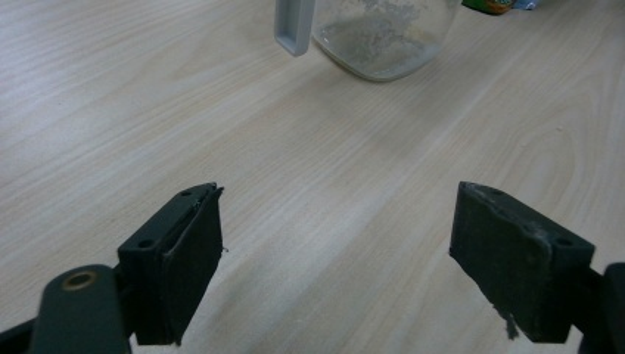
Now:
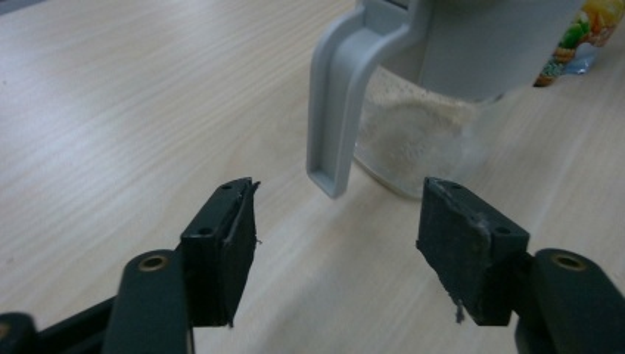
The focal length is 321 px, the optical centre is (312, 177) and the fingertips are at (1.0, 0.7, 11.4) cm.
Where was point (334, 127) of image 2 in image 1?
out of view
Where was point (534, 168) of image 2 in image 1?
[475, 71]
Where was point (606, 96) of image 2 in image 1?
[546, 28]
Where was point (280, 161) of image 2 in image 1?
[253, 43]
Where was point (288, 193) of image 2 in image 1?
[256, 67]
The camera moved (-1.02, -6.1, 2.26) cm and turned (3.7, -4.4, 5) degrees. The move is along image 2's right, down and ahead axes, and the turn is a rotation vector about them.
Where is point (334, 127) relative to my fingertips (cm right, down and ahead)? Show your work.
Match in image 1: out of view, so can't triangulate
Depth by eye ~ 13.1 cm
Right of the camera = (x - centre x) * depth / focal length = (334 - 312) * 13.1 / 321 = 0.9 cm
Down from the camera = (y - centre y) * depth / focal length = (127 - 177) * 13.1 / 321 = -2.0 cm
Offset = (right, down, depth) - fingertips = (0.9, -2.0, 13.1) - (1.0, 0.7, 11.4) = (-0.1, -2.7, 1.7) cm
Between the fingers? no
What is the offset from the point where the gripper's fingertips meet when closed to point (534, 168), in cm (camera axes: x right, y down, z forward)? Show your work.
Match in image 1: (475, 71)
Lens distortion: small
With the camera's turn undone = (475, 71) rotated by (-3.7, 4.4, -5) degrees = (494, 75)
Disparity in y = 75 - 168 = -93 px
Pixels from centre = 75 - 177 = -102 px
Depth = (focal length * move down - pixels from centre * move ahead) / disparity = (321 * (-6.1) - (-102) * 2.26) / (-93) = (-1958.1 - (-230.52)) / (-93) = -1727.58 / (-93) = 18.6 cm
Right of the camera = (x - centre x) * depth / focal length = (534 - 312) * 18.6 / 321 = 12.9 cm
Down from the camera = (y - centre y) * depth / focal length = (168 - 177) * 18.6 / 321 = -0.5 cm
Offset = (right, down, depth) - fingertips = (12.9, -0.5, 18.6) - (1.0, 0.7, 11.4) = (11.9, -1.2, 7.2) cm
Between the fingers? no
